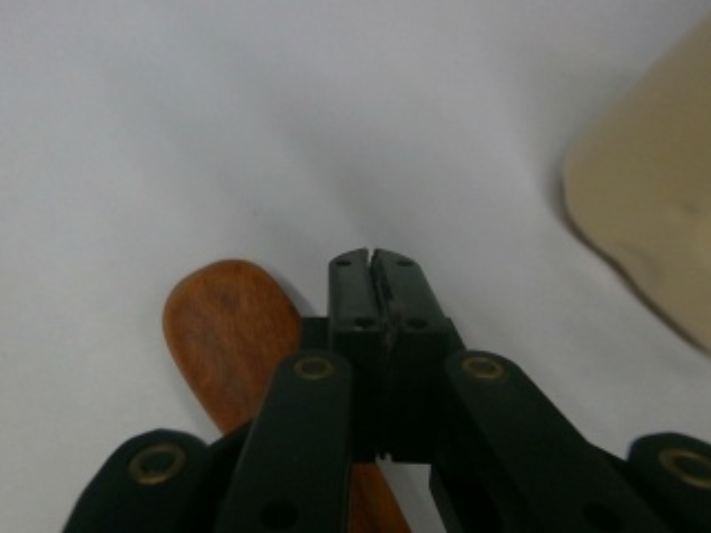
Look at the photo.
**Question:** If you measured straight from the surface at (441, 227) to the hairbrush located at (234, 334) with a ruler, what would you get, in inches? Just the number.
**Answer:** 2.6

**Question:** Is the surface at (483, 123) in front of the hairbrush located at (234, 334), as seen from the camera? True or false?
**Answer:** false

**Question:** how far is the surface at (689, 194) from the surface at (105, 114) in real life
Use inches. Just the number.
**Answer:** 5.8

**Question:** Please tell me whether the surface at (441, 227) or the surface at (56, 312) is farther from the camera.
**Answer:** surface at (441, 227)

**Question:** Say how far the surface at (56, 312) is from the surface at (483, 123). Use inches. Just the number.
**Answer:** 5.2

**Question:** Say the depth of the surface at (689, 194). Use inches. Just the number.
**Answer:** 4.2

**Question:** From the surface at (185, 81), how far is the surface at (107, 109), in inches? Just the number.
**Answer:** 0.9

